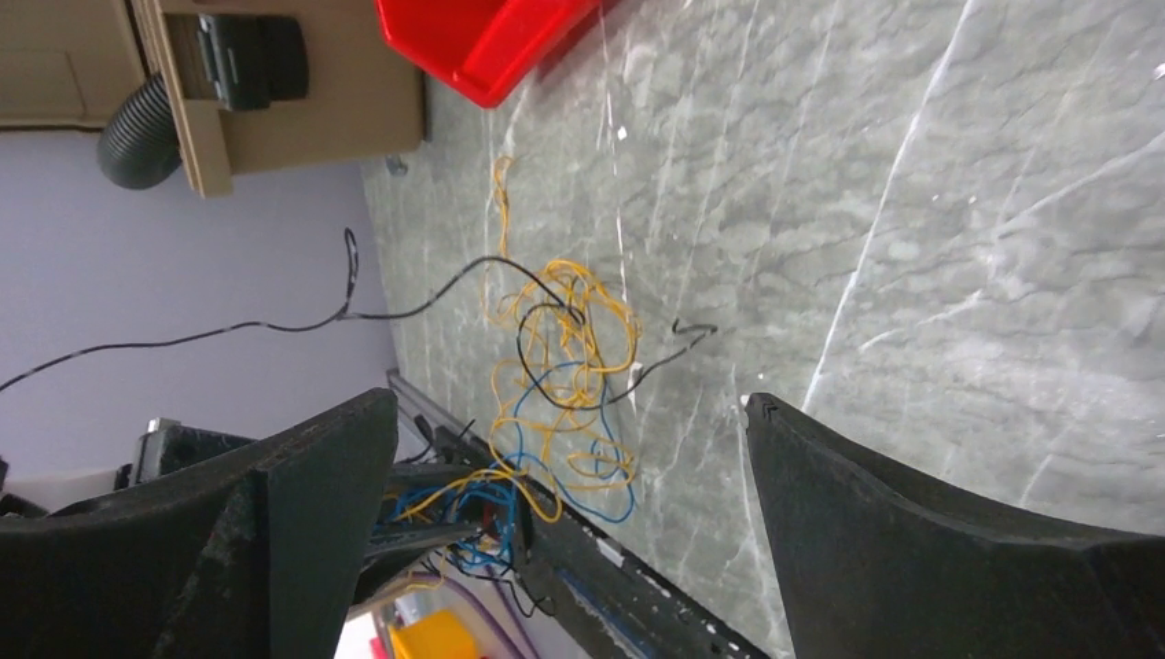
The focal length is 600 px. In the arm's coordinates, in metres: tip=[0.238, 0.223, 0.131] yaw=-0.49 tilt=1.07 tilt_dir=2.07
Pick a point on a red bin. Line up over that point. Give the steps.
Red bin: pixel (467, 40)
Where the gripper would land: (861, 312)
Offset right in the picture ≈ -0.232 m
Offset up in the picture ≈ 0.101 m
Picture right, in the arm's axes = (cos(yaw), sin(yaw)) = (cos(-0.49), sin(-0.49)) = (0.882, -0.471)
Picture up, in the arm's axes = (-sin(yaw), cos(yaw)) = (0.471, 0.882)
Move = offset right × picture right + offset up × picture up = -0.232 × (0.882, -0.471) + 0.101 × (0.471, 0.882) = (-0.157, 0.198) m
Goal = tip + move = (0.238, 0.223) + (-0.157, 0.198) = (0.081, 0.421) m
Length of the move = √((-0.157)² + 0.198²) = 0.253 m
Lined up to begin with (within 0.02 m)? 0.253 ≥ 0.02, so no
